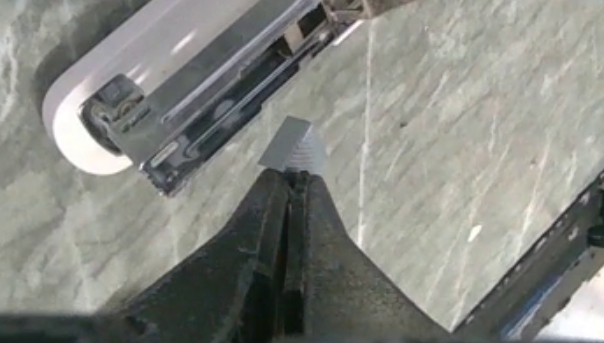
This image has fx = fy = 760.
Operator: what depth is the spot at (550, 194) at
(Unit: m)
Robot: ~0.411 m
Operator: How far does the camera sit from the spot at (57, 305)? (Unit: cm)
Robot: ~21.1 cm
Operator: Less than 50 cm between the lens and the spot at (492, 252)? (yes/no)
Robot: Yes
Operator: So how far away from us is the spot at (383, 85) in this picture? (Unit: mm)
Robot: ~252 mm
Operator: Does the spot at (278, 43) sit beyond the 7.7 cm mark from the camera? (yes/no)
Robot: Yes
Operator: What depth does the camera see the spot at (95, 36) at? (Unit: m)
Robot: ~0.170 m
